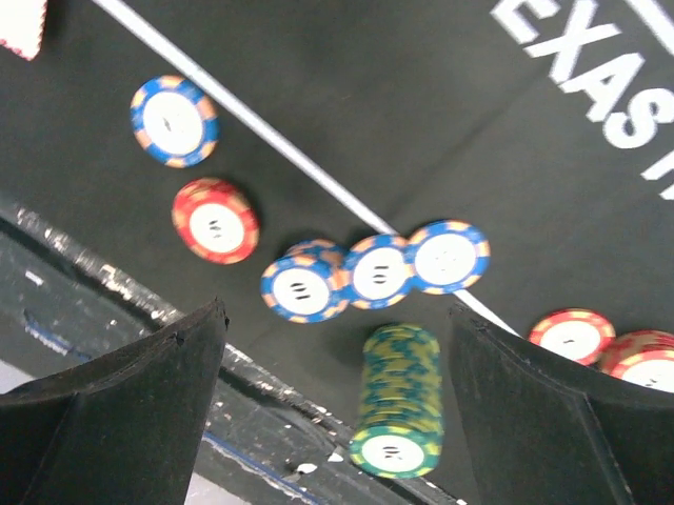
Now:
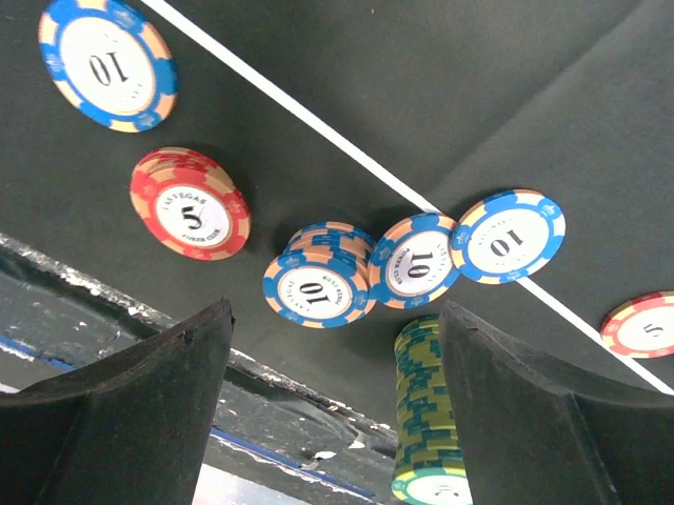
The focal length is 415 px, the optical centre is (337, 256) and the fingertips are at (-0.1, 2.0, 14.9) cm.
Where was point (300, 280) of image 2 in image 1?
[290, 280]
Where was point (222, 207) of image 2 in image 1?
[239, 221]
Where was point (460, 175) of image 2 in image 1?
[409, 207]
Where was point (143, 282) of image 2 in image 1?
[170, 283]
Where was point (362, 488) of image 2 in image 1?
out of view
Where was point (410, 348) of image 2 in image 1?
[375, 347]
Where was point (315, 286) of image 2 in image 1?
[301, 285]
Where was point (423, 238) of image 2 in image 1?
[382, 252]
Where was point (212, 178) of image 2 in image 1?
[234, 199]
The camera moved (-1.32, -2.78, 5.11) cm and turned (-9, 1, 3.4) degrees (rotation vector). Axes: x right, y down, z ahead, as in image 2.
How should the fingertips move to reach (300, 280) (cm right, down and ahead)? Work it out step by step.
In image 1: (290, 280)
Lens distortion: small
Without the rotation = (290, 280) rotated by (9, -1, -3.4) degrees = (282, 218)
Parallax in y = 218 - 280 = -62 px
Pixels from centre = 218 - 256 = -38 px
Depth = (focal length * move down - pixels from centre * move ahead) / parallax = (415 * (-2.78) - (-38) * 5.11) / (-62) = (-1153.7 - (-194.18)) / (-62) = -959.52 / (-62) = 15.5 cm
Right of the camera = (x - centre x) * depth / focal length = (300 - 337) * 15.5 / 415 = -1.4 cm
Down from the camera = (y - centre y) * depth / focal length = (280 - 256) * 15.5 / 415 = 0.9 cm
From the fingertips = (right, down, depth) - fingertips = (-1.4, 0.9, 15.5) - (-0.1, 2.0, 14.9) = (-1.3, -1.1, 0.6) cm
Would the fingertips close on that exact spot? maybe
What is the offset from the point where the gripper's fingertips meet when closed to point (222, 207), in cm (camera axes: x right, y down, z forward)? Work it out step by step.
In image 1: (239, 221)
Lens distortion: small
Without the rotation = (239, 221) rotated by (9, -1, -3.4) degrees = (225, 160)
Parallax in y = 160 - 207 = -47 px
Pixels from centre = 160 - 256 = -96 px
Depth = (focal length * move down - pixels from centre * move ahead) / parallax = (415 * (-2.78) - (-96) * 5.11) / (-47) = (-1153.7 - (-490.56)) / (-47) = -663.14 / (-47) = 14.1 cm
Right of the camera = (x - centre x) * depth / focal length = (222 - 337) * 14.1 / 415 = -3.9 cm
Down from the camera = (y - centre y) * depth / focal length = (207 - 256) * 14.1 / 415 = -1.7 cm
From the fingertips = (right, down, depth) - fingertips = (-3.9, -1.7, 14.1) - (-0.1, 2.0, 14.9) = (-3.8, -3.7, -0.8) cm
Would the fingertips close on that exact spot? no
